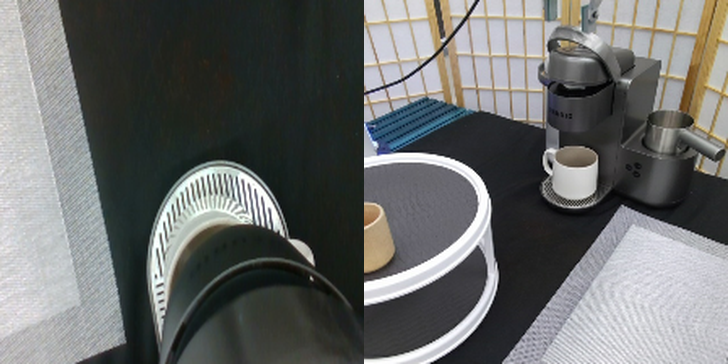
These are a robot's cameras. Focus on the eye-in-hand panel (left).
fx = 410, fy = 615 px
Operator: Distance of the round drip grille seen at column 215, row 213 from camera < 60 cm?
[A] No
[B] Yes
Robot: B
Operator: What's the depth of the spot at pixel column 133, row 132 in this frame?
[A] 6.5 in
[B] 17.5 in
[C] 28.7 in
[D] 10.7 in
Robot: B
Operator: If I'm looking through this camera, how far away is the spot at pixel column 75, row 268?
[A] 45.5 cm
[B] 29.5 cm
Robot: A
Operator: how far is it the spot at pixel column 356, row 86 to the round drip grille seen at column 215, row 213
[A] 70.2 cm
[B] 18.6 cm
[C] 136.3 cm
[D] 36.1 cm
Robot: B
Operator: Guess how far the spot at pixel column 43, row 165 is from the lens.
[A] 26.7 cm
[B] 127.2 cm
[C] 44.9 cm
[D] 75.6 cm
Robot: C
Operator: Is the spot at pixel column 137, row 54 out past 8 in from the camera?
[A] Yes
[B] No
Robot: A
